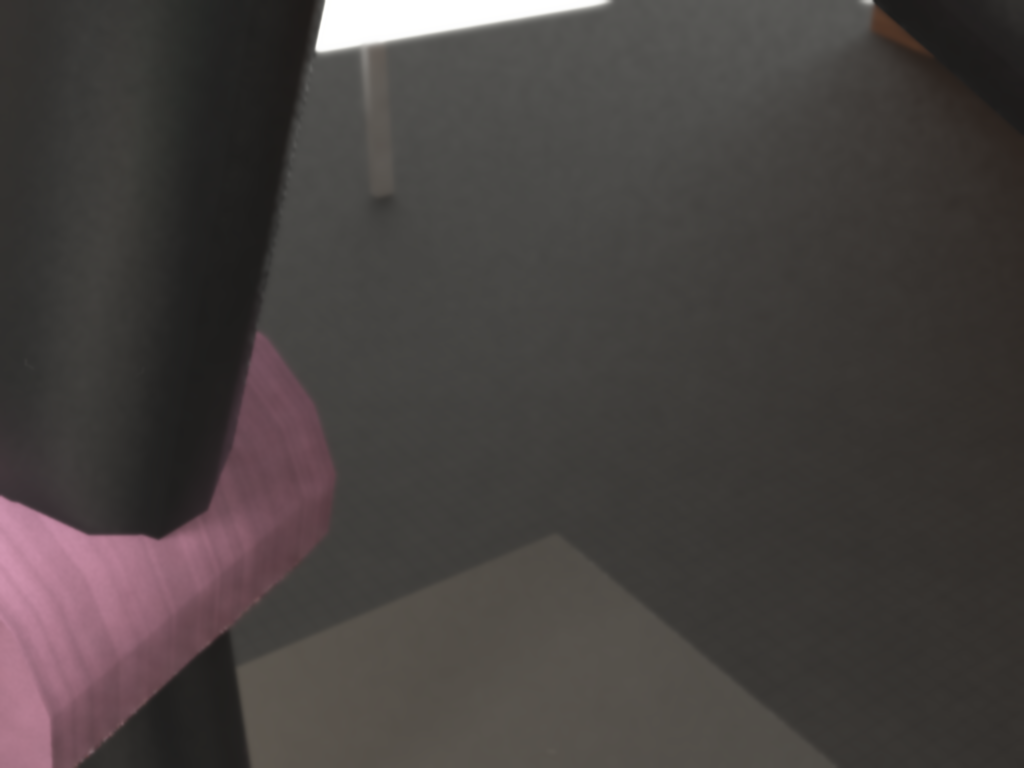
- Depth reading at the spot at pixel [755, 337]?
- 2.7 m
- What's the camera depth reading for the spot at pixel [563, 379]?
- 2.6 m
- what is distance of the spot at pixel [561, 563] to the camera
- 0.6 m
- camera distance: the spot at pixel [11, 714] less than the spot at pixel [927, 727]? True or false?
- true
